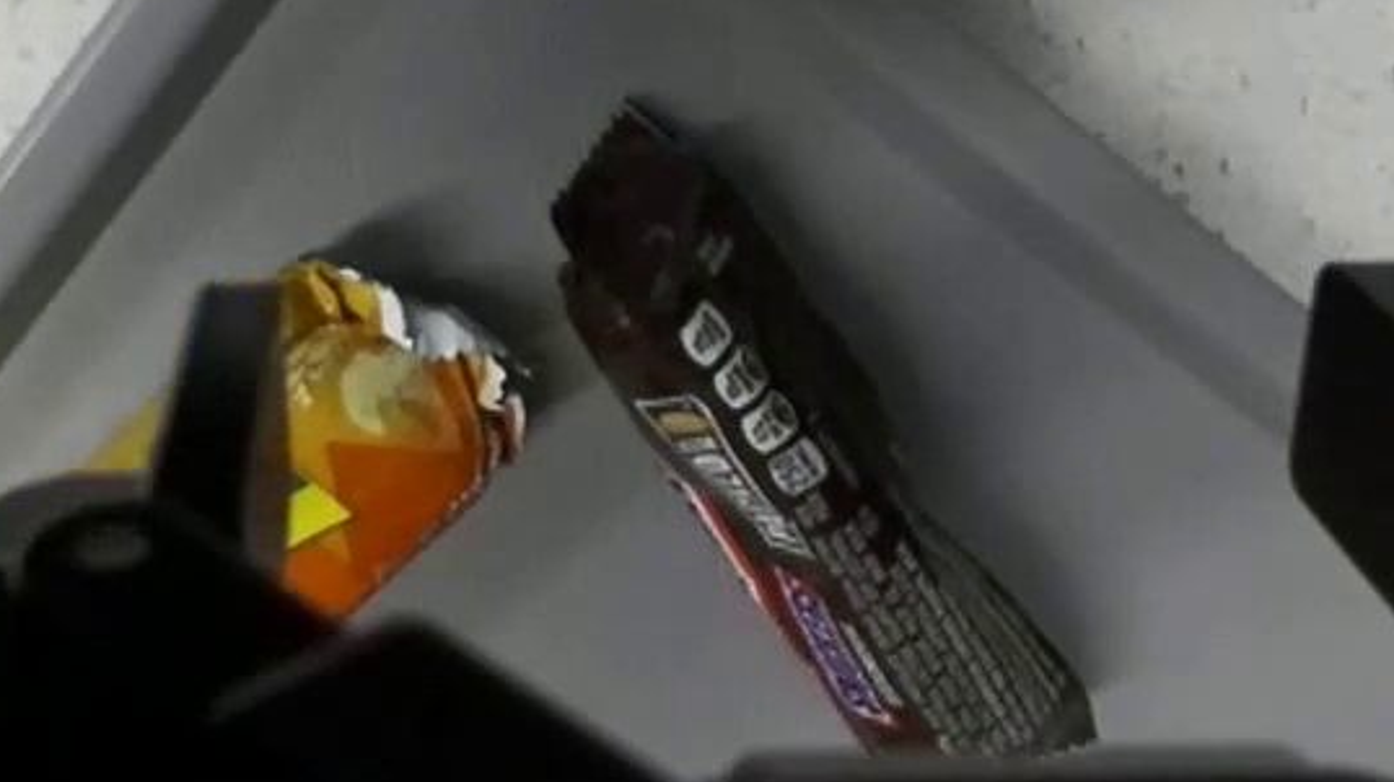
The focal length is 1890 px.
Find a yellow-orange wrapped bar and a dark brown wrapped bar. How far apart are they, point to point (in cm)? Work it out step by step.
Yellow-orange wrapped bar: pixel (387, 433), depth ~ 26.8 cm
Dark brown wrapped bar: pixel (812, 493), depth ~ 27.0 cm
Gap in the image plane ~ 6.1 cm
Depth gap = 27.0 - 26.8 = 0.2 cm
Distance = sqrt(gap in the image plane**2 + depth gap**2) = sqrt(6.1**2 + 0.2**2) = 6.1 cm
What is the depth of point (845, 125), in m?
0.29
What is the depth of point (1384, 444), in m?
0.14
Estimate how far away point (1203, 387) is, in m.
0.31
